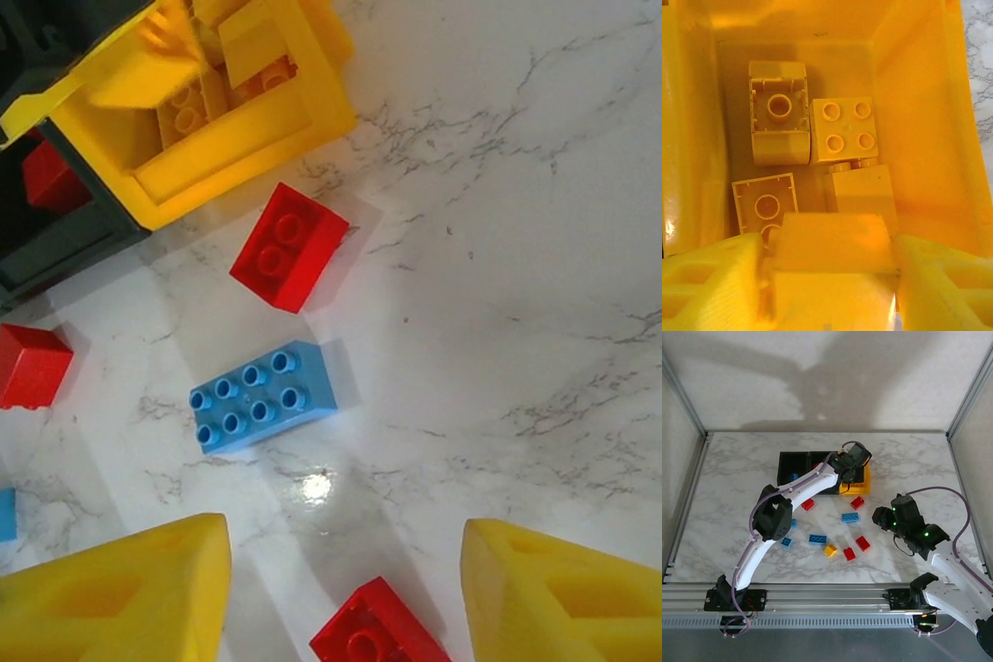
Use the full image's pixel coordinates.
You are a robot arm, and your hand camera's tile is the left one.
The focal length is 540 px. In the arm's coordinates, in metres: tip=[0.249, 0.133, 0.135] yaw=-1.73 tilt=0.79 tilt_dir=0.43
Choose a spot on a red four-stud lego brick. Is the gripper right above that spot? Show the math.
Red four-stud lego brick: at (290, 247)
Where the gripper would land: (513, 493)
Error right in the picture: about -0.084 m
Error up in the picture: about 0.103 m
Picture right, in the arm's axes = (cos(yaw), sin(yaw)) = (cos(-1.73), sin(-1.73)) = (-0.159, -0.987)
Picture up, in the arm's axes = (-sin(yaw), cos(yaw)) = (0.987, -0.159)
Move = error right * picture right + error up * picture up = -0.084 * (-0.159, -0.987) + 0.103 * (0.987, -0.159) = (0.115, 0.067) m
Goal = tip + move = (0.249, 0.133) + (0.115, 0.067) = (0.364, 0.200) m
Distance to move = sqrt(0.115^2 + 0.067^2) = 0.133 m
Lined up (within 0.02 m)? 0.133 >= 0.02, so no
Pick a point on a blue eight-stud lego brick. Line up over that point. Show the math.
Blue eight-stud lego brick: at (265, 397)
Where the gripper would land: (513, 493)
Error right in the picture: about -0.097 m
Error up in the picture: about 0.037 m
Picture right, in the arm's axes = (cos(yaw), sin(yaw)) = (cos(-1.73), sin(-1.73)) = (-0.159, -0.987)
Picture up, in the arm's axes = (-sin(yaw), cos(yaw)) = (0.987, -0.159)
Move = error right * picture right + error up * picture up = -0.097 * (-0.159, -0.987) + 0.037 * (0.987, -0.159) = (0.052, 0.090) m
Goal = tip + move = (0.249, 0.133) + (0.052, 0.090) = (0.301, 0.223) m
Distance to move = sqrt(0.052^2 + 0.090^2) = 0.104 m
Lined up already (within 0.02 m)? 0.104 >= 0.02, so no
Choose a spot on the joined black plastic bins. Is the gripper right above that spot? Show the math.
Joined black plastic bins: at (0, 264)
Where the gripper would land: (513, 493)
Error right in the picture: about -0.261 m
Error up in the picture: about 0.116 m
Picture right, in the arm's axes = (cos(yaw), sin(yaw)) = (cos(-1.73), sin(-1.73)) = (-0.159, -0.987)
Picture up, in the arm's axes = (-sin(yaw), cos(yaw)) = (0.987, -0.159)
Move = error right * picture right + error up * picture up = -0.261 * (-0.159, -0.987) + 0.116 * (0.987, -0.159) = (0.156, 0.239) m
Goal = tip + move = (0.249, 0.133) + (0.156, 0.239) = (0.405, 0.372) m
Distance to move = sqrt(0.156^2 + 0.239^2) = 0.285 m
Lined up (within 0.02 m)? 0.285 >= 0.02, so no
